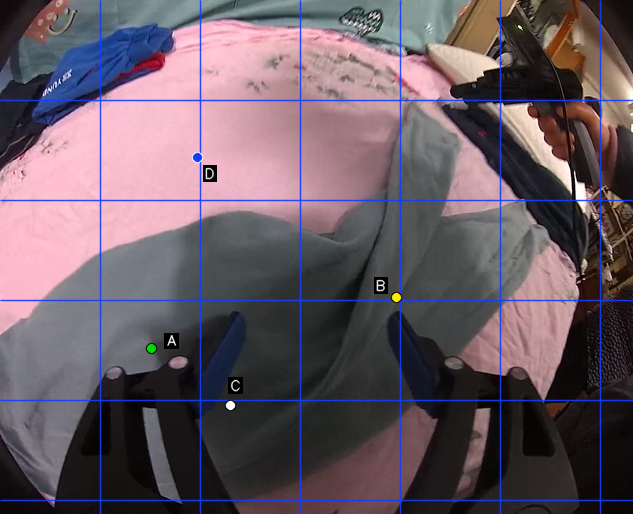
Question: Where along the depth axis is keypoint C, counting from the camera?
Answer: ~107 mm

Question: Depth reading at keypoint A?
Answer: ~106 mm

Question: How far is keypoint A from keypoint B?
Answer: ~158 mm

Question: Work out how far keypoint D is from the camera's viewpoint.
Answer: ~180 mm

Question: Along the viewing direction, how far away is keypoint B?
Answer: ~158 mm

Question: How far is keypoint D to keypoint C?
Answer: ~187 mm

